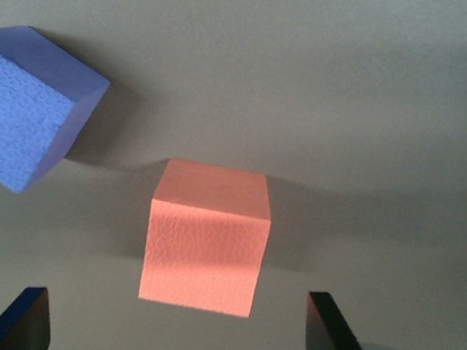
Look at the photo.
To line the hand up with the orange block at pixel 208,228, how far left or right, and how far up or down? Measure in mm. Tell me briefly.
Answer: Translate 12 mm to the right and 19 mm up.
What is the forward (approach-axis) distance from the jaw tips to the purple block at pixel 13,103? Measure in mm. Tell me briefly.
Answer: About 46 mm along the axis.
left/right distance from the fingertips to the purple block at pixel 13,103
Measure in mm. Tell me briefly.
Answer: About 79 mm to the left.
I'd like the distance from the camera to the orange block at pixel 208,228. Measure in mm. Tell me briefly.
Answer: Close to 213 mm.
